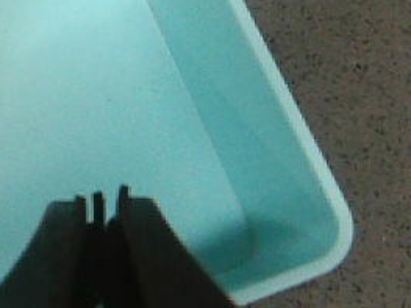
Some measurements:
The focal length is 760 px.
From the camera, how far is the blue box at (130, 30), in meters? 0.337
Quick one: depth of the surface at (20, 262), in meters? 0.099
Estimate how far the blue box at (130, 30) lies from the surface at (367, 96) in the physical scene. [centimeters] 10.7
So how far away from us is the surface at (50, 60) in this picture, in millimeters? 331
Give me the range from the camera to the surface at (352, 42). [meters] 0.350
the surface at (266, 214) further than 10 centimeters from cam yes
